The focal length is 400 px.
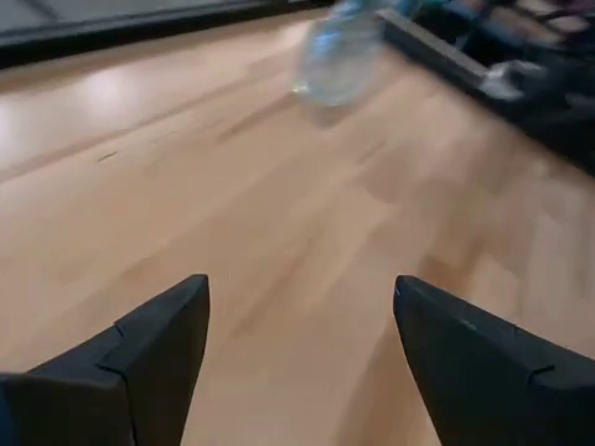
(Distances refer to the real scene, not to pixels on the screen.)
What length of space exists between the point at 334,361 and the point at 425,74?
0.529 meters

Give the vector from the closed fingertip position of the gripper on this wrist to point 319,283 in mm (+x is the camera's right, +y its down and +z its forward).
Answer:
(11, 19, 151)

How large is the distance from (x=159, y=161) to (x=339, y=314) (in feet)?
0.524

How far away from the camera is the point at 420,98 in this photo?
550 mm

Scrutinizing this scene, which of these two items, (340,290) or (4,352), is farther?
(340,290)

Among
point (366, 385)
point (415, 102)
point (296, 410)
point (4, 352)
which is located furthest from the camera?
point (415, 102)

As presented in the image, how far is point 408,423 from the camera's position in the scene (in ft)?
0.719

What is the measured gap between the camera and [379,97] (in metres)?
0.500

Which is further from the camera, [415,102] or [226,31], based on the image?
[415,102]

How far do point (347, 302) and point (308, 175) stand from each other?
0.391 feet

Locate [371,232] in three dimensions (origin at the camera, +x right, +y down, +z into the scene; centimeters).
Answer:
(5.7, 0.7, 31.7)

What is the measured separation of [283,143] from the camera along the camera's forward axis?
1.153ft

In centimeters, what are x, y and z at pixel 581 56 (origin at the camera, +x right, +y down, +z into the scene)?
(35.4, -20.8, 52.3)

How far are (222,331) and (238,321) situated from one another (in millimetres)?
11

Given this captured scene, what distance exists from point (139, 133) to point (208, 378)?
0.186 metres

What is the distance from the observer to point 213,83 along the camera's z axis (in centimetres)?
37.2

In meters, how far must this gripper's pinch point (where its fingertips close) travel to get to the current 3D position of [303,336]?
0.128

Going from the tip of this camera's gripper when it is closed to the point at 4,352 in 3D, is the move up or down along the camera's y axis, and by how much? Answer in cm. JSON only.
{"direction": "down", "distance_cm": 3.6}

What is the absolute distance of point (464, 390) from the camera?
0.257 ft

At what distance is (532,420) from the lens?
0.062 meters

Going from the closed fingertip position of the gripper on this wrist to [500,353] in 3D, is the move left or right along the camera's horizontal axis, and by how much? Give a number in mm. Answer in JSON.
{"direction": "right", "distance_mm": 31}

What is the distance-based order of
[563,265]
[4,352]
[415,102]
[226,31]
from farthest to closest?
[415,102]
[226,31]
[563,265]
[4,352]

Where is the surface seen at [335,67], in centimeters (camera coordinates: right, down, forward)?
(3.6, -15.0, 39.2)

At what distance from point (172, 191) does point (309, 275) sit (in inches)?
4.16

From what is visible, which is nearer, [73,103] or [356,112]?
[73,103]

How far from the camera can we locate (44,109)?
26.4 cm

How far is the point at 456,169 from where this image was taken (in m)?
0.449
